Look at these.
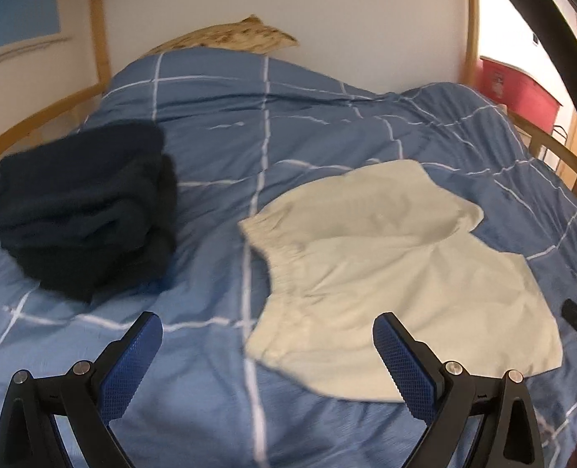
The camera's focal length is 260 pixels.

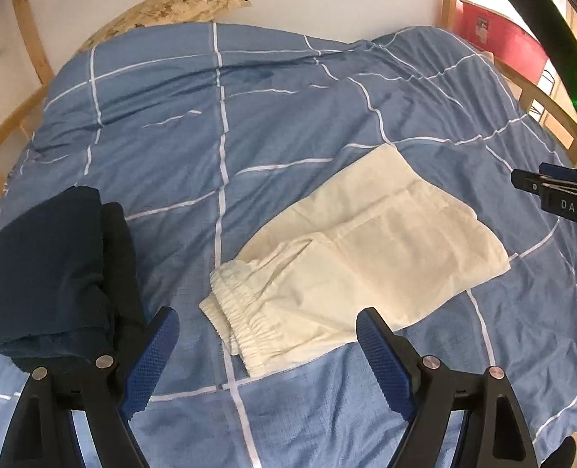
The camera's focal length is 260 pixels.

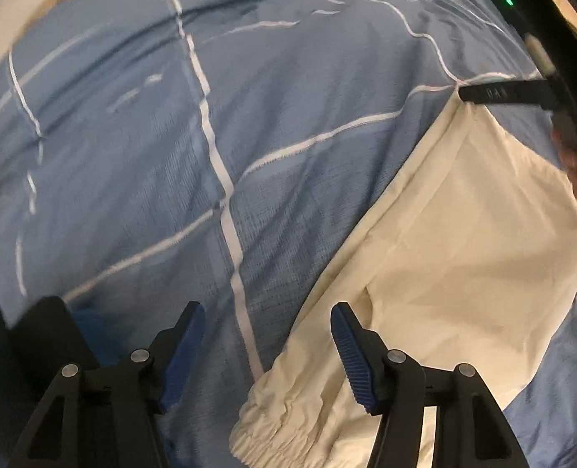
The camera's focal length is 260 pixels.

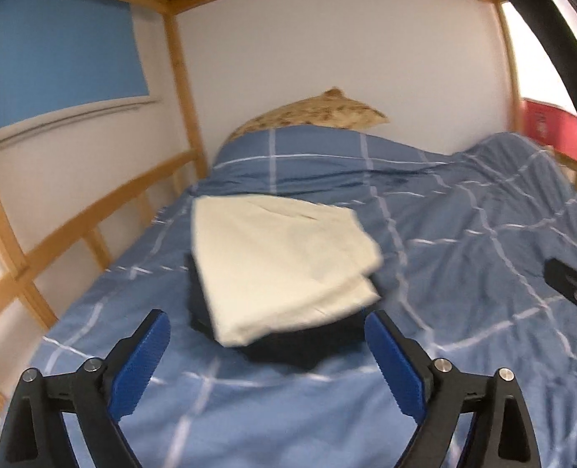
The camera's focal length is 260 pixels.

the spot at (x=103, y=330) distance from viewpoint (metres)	0.386
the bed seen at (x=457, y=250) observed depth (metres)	0.510
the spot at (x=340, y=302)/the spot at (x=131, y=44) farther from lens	spot at (x=131, y=44)
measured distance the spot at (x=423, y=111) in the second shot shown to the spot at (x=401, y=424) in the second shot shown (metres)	0.613
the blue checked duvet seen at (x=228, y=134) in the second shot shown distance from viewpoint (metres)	0.422
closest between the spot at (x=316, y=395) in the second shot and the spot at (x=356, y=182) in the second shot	spot at (x=316, y=395) in the second shot
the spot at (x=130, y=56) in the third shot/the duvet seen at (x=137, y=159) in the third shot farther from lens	spot at (x=130, y=56) in the third shot
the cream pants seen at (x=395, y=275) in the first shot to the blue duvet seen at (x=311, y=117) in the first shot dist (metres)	0.539
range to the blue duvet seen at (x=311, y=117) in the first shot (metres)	0.656
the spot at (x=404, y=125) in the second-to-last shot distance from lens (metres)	0.206
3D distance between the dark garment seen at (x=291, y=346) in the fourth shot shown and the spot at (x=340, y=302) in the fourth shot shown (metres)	0.092
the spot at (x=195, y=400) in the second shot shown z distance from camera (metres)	0.213
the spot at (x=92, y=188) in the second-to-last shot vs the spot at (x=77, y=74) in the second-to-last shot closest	spot at (x=92, y=188) in the second-to-last shot
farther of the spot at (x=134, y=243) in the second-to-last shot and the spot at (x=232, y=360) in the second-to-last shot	spot at (x=134, y=243) in the second-to-last shot
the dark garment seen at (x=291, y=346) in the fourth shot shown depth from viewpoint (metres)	0.314
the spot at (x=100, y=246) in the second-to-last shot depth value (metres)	0.194
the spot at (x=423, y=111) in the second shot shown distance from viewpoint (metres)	0.503
